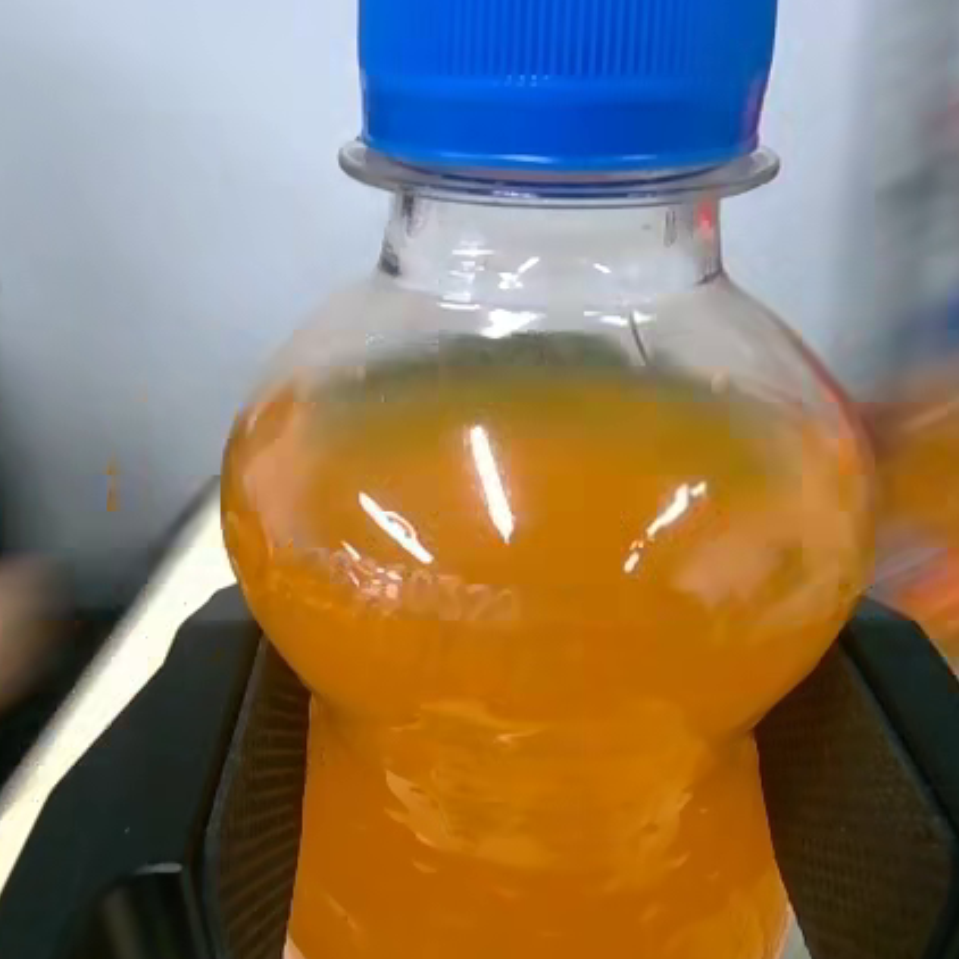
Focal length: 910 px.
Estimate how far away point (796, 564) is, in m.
0.066
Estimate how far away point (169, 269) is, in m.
0.829
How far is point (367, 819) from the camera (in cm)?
8.2
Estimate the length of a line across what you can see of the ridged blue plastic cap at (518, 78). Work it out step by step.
True size ≈ 2.8 cm
Edge pixels: (360, 78), (766, 78)
Size in pixels = 766 - 360 = 406 px
